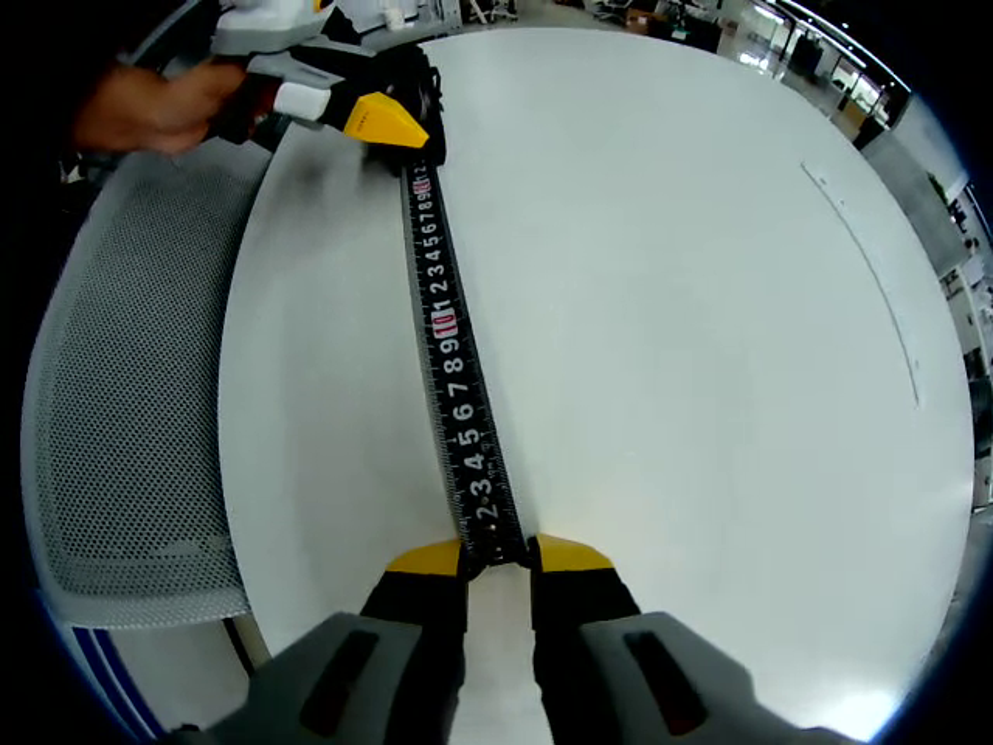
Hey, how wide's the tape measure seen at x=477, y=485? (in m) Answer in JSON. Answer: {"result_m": 0.023}
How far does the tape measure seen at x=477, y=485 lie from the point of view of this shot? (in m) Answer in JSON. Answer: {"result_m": 0.119}
